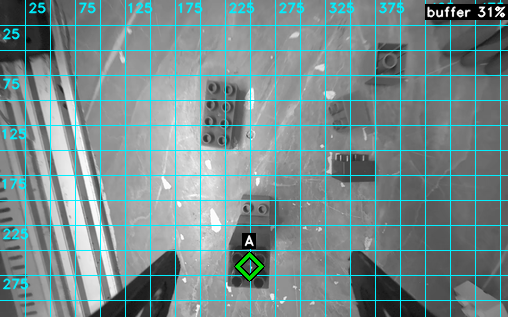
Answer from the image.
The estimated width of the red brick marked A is 30 mm.
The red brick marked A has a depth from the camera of 133 mm.
